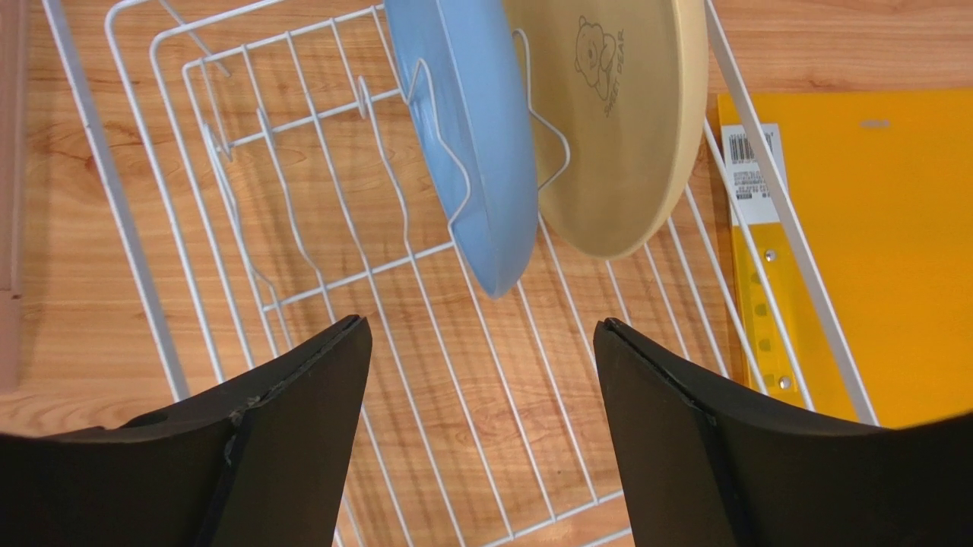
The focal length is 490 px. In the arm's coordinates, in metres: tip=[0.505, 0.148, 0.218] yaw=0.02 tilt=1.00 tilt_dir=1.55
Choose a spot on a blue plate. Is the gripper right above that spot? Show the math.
Blue plate: pixel (474, 137)
Spot straight below the gripper: (468, 329)
Gap right in the picture ~ -0.001 m
Gap up in the picture ~ 0.061 m
Picture right, in the arm's axes = (cos(yaw), sin(yaw)) = (cos(0.02), sin(0.02)) = (1.000, 0.020)
Picture up, in the arm's axes = (-sin(yaw), cos(yaw)) = (-0.020, 1.000)
Move = gap right * picture right + gap up * picture up = -0.001 * (1.000, 0.020) + 0.061 * (-0.020, 1.000) = (-0.002, 0.061) m
New position = tip + move = (0.505, 0.148) + (-0.002, 0.061) = (0.503, 0.209) m
Length of the move = sqrt((-0.002)**2 + 0.061**2) = 0.061 m
Lined up (within 0.02 m)? 0.061 >= 0.02, so no
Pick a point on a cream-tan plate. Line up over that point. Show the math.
Cream-tan plate: pixel (617, 125)
Spot straight below the gripper: (468, 329)
Gap right in the picture ~ 0.073 m
Gap up in the picture ~ 0.100 m
Picture right, in the arm's axes = (cos(yaw), sin(yaw)) = (cos(0.02), sin(0.02)) = (1.000, 0.020)
Picture up, in the arm's axes = (-sin(yaw), cos(yaw)) = (-0.020, 1.000)
Move = gap right * picture right + gap up * picture up = 0.073 * (1.000, 0.020) + 0.100 * (-0.020, 1.000) = (0.071, 0.101) m
New position = tip + move = (0.505, 0.148) + (0.071, 0.101) = (0.576, 0.249) m
Length of the move = sqrt(0.071**2 + 0.101**2) = 0.123 m
Lined up before moving (within 0.02 m)? 0.123 >= 0.02, so no
